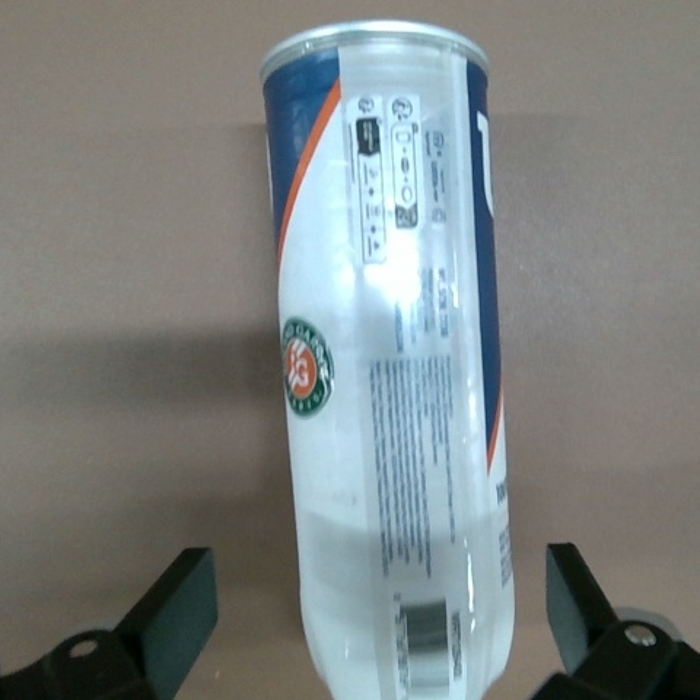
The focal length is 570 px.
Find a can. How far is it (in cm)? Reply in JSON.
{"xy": [394, 365], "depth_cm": 15.4}
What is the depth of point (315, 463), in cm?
16.2
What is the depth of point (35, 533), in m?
0.228
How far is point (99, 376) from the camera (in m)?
0.225
